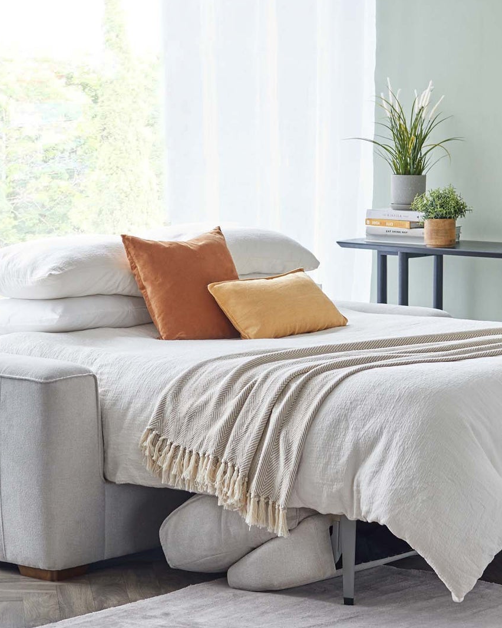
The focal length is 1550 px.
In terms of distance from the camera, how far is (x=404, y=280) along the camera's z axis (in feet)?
21.9

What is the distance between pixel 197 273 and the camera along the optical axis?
5129 mm

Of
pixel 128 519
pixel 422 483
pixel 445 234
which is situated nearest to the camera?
pixel 422 483

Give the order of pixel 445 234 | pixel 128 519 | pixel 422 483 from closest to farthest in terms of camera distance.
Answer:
pixel 422 483
pixel 128 519
pixel 445 234

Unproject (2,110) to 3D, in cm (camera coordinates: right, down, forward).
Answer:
(-151, -124, 945)

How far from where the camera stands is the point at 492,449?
4.08m

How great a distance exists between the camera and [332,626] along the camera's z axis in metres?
3.98

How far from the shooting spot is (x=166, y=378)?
178 inches

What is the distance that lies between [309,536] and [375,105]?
10.6 ft

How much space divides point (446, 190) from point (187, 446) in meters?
2.59

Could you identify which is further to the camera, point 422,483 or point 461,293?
point 461,293

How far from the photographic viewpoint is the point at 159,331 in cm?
504

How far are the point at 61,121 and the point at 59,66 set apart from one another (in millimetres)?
337

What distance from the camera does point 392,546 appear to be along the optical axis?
472cm

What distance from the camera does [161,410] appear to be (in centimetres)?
446

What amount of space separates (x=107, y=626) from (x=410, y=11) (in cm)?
378

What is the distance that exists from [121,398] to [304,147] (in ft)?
8.32

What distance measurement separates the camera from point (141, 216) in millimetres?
9942

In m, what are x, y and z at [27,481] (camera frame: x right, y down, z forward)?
(-0.63, 0.48, 4.43)

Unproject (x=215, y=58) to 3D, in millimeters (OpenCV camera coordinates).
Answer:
(-151, -1081, 6566)

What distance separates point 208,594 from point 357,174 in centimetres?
315

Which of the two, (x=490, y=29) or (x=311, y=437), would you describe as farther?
(x=490, y=29)

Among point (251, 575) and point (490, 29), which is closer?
point (251, 575)
